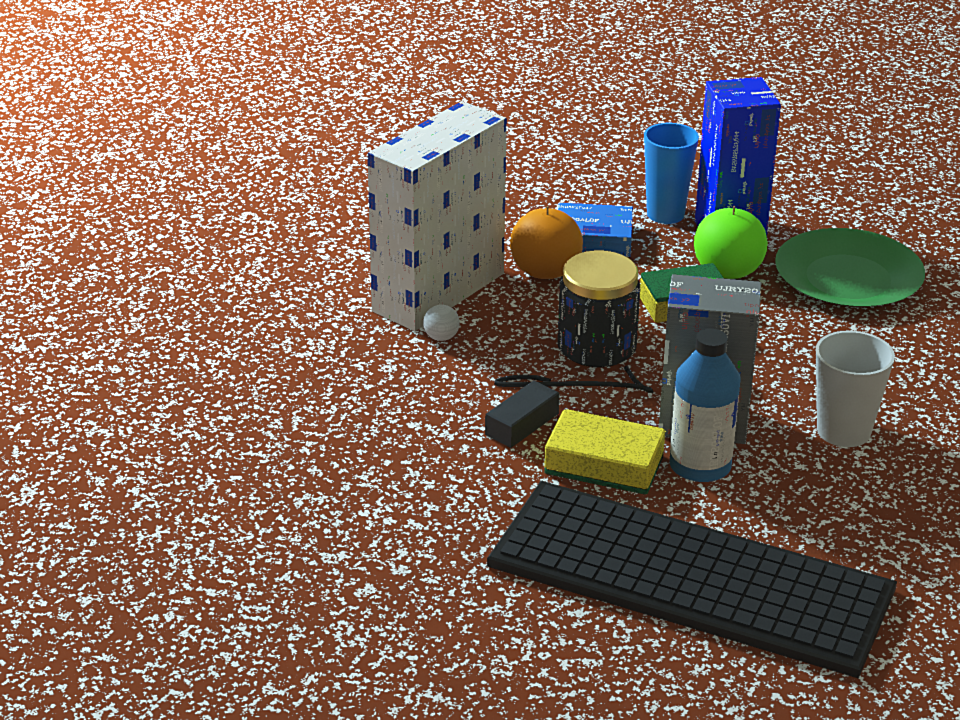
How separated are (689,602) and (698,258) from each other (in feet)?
1.919

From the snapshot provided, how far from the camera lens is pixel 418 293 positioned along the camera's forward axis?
2.134 metres

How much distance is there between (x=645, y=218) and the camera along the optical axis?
93.16 inches

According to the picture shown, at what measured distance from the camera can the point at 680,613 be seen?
1.758 meters

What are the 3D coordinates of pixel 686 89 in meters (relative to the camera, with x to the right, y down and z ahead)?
(0.282, -0.369, 2.654)

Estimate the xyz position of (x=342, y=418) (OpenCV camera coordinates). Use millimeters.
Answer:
(-143, 61, 2022)

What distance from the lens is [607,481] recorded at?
192.9 centimetres

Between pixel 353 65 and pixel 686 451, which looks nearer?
pixel 686 451

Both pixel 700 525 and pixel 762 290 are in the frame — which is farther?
pixel 762 290

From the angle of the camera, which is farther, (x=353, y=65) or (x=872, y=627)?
(x=353, y=65)

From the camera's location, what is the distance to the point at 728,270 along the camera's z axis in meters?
2.219

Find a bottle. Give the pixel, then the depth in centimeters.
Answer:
(705, 411), 189.0 centimeters

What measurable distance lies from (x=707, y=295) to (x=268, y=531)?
1.607 ft

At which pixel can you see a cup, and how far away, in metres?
(850, 385), 1.934 metres

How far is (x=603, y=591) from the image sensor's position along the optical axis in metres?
1.783

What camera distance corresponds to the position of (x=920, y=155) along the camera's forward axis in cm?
250.4

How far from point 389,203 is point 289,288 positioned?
204 mm

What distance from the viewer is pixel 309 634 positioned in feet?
5.745

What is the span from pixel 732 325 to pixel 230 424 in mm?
526
